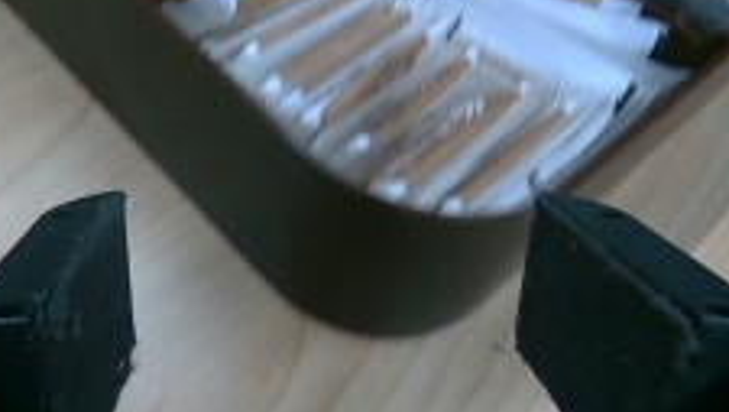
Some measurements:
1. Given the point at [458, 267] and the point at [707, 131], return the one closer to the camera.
The point at [458, 267].
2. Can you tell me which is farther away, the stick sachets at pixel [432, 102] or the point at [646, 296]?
The stick sachets at pixel [432, 102].
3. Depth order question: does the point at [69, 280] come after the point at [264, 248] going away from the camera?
No.
